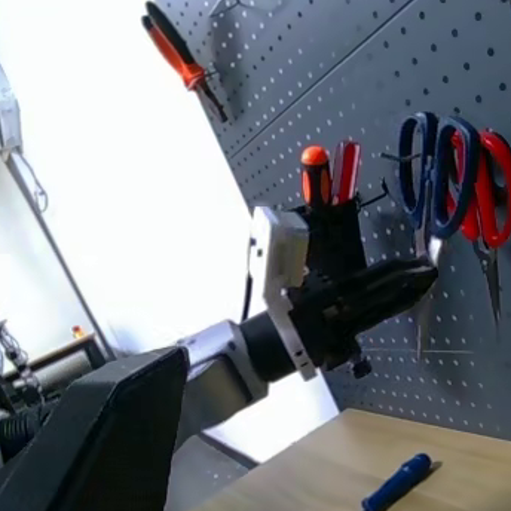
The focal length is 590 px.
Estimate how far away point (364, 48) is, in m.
0.49
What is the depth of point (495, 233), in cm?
41.8
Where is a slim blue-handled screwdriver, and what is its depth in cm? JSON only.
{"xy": [418, 467], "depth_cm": 57.9}
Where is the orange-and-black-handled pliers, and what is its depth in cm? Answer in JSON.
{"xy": [162, 31], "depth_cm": 64.2}
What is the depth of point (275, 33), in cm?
58.2
